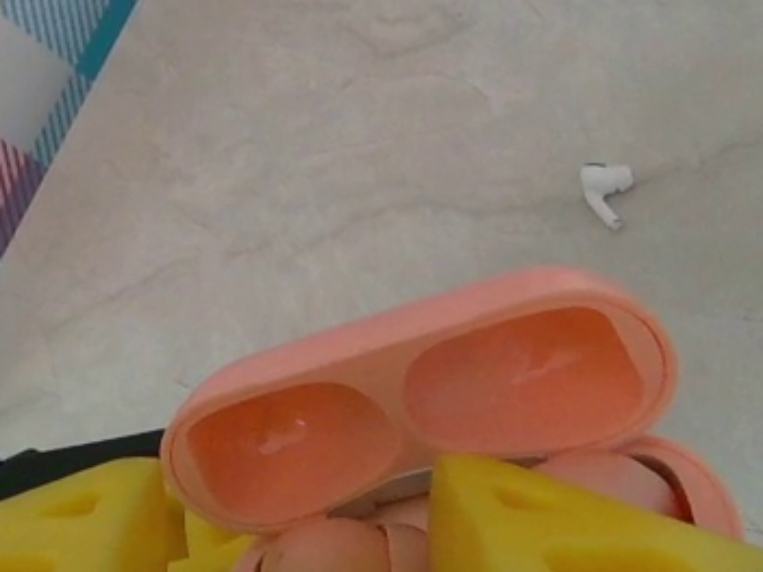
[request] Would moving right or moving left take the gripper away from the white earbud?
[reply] left
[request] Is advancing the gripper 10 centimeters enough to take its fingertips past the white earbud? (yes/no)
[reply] No
